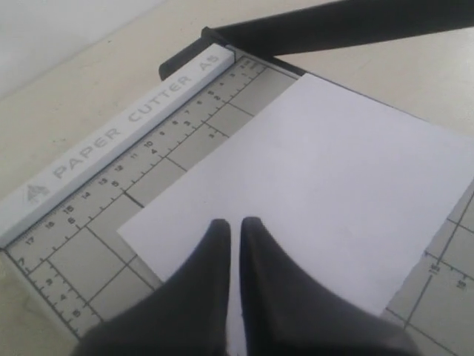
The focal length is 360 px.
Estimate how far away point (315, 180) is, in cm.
16.8
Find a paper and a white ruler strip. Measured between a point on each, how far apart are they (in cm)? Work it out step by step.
Paper: at (352, 182), depth ≈ 16.6 cm
White ruler strip: at (38, 196), depth ≈ 17.0 cm
Offset in the image plane ≈ 14.4 cm
Depth offset = 17.0 - 16.6 = 0.4 cm
Distance = sqrt(offset in the image plane^2 + depth offset^2) = sqrt(14.4^2 + 0.4^2) = 14.4 cm
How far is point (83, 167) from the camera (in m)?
0.18
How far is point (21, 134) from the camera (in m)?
0.26
